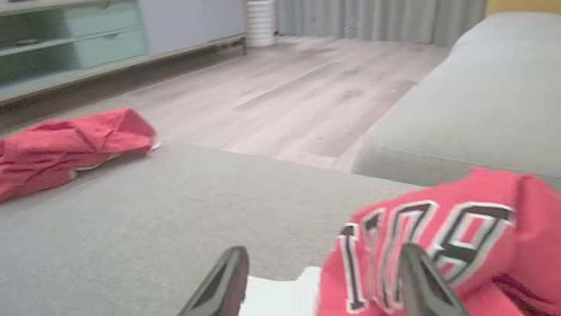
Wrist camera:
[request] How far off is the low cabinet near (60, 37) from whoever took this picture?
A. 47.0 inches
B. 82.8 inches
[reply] B
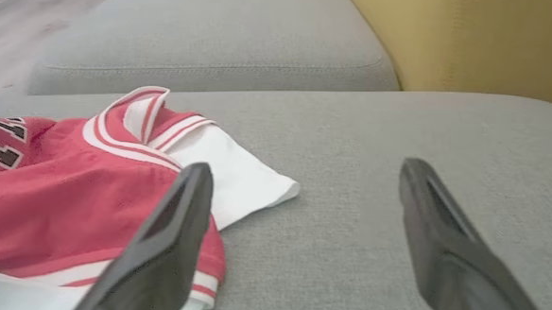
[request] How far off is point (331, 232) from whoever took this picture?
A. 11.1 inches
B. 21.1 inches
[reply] A
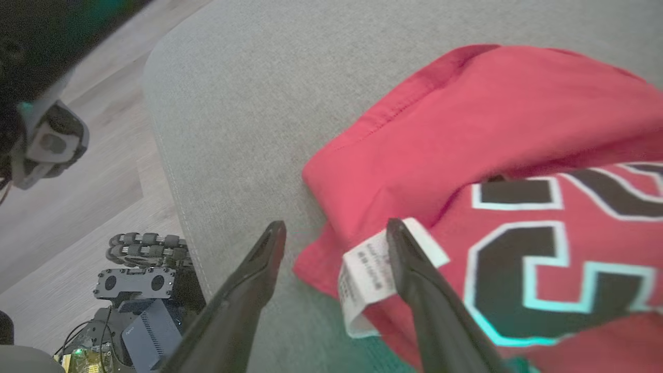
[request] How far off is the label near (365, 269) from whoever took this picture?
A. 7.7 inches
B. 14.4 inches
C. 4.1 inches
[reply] C
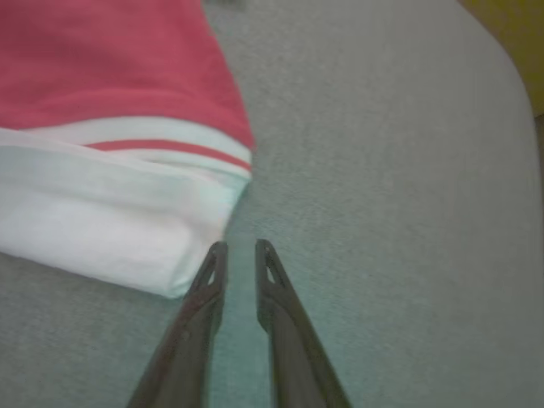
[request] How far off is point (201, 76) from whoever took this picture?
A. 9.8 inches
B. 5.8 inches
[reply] B
